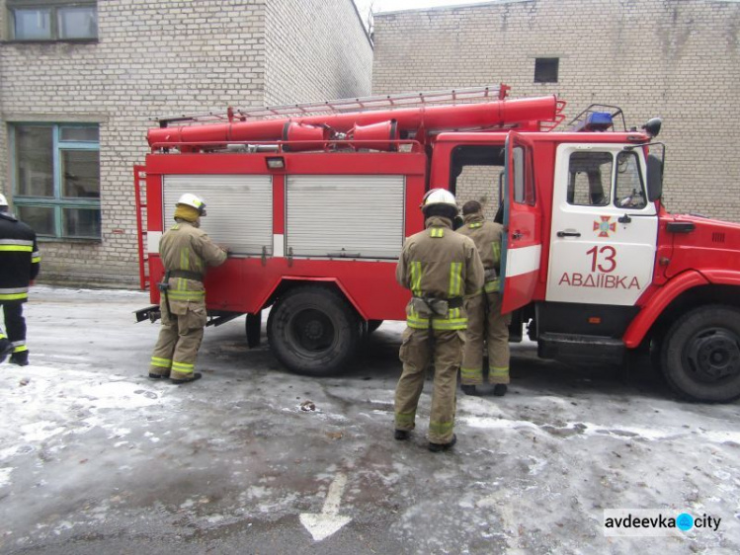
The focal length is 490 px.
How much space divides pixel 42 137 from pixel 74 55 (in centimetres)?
177

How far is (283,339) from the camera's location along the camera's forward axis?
4974 millimetres

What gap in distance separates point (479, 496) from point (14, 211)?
10866mm

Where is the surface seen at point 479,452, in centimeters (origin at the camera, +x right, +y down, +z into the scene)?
(77, 123, 343)

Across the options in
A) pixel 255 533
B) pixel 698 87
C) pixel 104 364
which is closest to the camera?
pixel 255 533

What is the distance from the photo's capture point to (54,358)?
5.33m

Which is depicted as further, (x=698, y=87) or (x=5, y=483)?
(x=698, y=87)

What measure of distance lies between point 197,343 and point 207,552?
2.59 meters

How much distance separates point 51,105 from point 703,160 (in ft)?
44.5

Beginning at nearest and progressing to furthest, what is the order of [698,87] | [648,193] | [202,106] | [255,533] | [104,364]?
[255,533], [648,193], [104,364], [202,106], [698,87]

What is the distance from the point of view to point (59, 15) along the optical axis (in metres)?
9.44

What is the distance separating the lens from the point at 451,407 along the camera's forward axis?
339 cm

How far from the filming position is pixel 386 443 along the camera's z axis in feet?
11.6

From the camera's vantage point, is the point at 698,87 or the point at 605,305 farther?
the point at 698,87

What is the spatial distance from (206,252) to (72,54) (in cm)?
742

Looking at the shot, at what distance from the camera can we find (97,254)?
31.7ft

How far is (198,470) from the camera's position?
313 centimetres

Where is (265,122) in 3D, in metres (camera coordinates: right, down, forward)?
(-1.09, -1.61, 5.09)

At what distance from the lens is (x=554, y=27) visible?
11238 millimetres

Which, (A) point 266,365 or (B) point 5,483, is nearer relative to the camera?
(B) point 5,483

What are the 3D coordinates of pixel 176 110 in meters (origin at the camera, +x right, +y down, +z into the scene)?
(-3.56, -3.08, 8.98)

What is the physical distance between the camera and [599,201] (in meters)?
4.43

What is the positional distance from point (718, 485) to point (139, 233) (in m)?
5.51
